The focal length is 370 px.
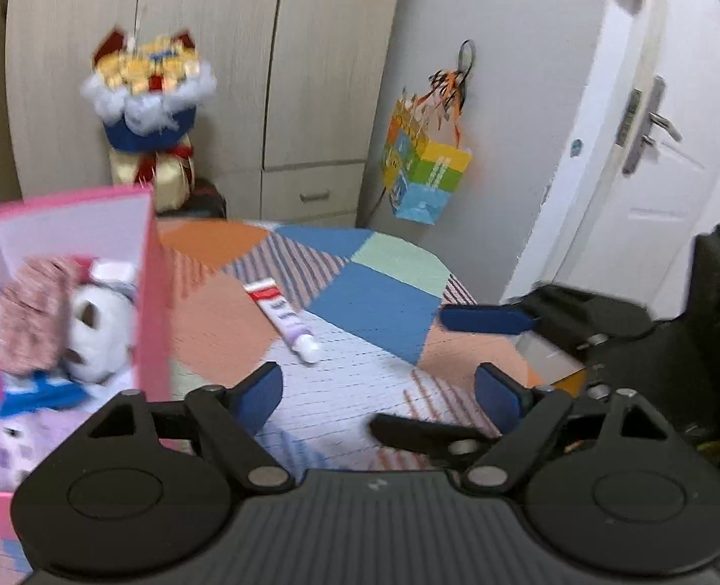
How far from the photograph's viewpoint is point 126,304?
26.6 cm

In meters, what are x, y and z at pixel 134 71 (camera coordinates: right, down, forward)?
(-0.395, -0.374, 0.475)

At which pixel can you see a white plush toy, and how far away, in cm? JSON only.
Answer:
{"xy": [95, 335], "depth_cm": 23.0}

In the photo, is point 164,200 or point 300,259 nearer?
point 300,259

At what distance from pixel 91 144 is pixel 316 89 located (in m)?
0.617

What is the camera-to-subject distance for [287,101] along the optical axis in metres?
0.898

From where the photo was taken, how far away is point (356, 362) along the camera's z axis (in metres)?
0.339

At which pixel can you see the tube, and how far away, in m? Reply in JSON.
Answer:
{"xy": [286, 320], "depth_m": 0.333}

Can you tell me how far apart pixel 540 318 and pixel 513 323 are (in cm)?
1.7

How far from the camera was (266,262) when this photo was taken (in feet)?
1.445

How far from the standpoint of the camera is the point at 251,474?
0.061 metres

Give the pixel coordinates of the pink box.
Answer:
(152, 292)

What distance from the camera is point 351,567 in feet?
0.139

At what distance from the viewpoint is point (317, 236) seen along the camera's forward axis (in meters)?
0.511

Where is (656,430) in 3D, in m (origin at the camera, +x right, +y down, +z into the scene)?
(0.070, 0.034, 0.064)

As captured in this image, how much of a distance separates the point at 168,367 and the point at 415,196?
24.78 inches

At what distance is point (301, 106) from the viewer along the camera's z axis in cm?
92.7

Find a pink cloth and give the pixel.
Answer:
(33,317)

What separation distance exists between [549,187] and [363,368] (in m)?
0.496

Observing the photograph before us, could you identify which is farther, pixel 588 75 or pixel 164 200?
pixel 164 200

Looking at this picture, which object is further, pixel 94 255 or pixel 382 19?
pixel 382 19
